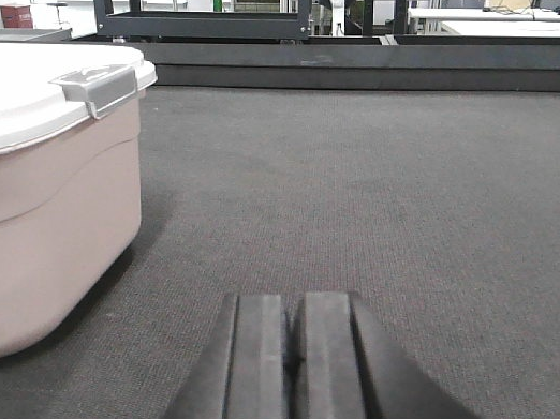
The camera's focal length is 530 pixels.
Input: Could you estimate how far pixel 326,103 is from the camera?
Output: 89.2 cm
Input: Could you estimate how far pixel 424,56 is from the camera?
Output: 92.9 cm
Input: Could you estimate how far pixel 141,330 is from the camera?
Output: 34.2 cm
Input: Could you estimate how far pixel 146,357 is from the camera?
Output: 31.9 cm
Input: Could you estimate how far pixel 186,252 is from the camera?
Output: 43.6 cm
